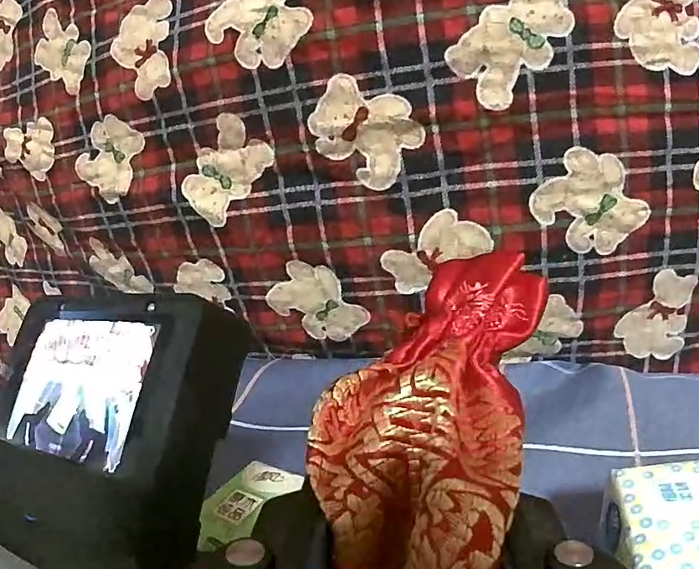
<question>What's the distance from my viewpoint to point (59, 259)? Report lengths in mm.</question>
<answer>467 millimetres.</answer>
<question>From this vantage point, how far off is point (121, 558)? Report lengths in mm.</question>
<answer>98 millimetres.</answer>
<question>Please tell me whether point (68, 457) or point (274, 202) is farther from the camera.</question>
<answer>Point (274, 202).</answer>
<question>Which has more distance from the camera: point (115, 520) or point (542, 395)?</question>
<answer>Point (542, 395).</answer>
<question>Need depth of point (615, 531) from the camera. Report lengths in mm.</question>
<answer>160 millimetres.</answer>
